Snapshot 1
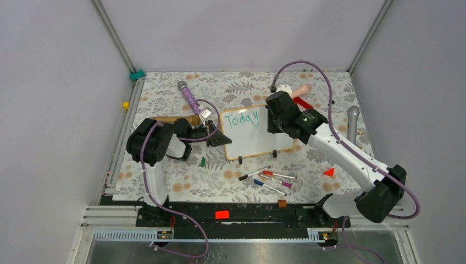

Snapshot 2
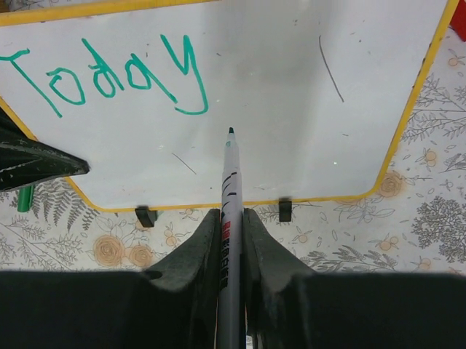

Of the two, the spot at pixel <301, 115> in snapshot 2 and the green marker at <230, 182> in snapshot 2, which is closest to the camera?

green marker at <230, 182> in snapshot 2

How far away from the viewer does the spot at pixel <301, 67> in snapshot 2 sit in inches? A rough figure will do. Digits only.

8

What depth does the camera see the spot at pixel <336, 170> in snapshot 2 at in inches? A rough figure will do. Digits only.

11

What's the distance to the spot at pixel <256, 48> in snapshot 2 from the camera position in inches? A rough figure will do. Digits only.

8

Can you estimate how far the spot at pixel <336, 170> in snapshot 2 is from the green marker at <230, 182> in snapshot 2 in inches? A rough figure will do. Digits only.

7

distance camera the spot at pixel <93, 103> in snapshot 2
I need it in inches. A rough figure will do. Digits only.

9

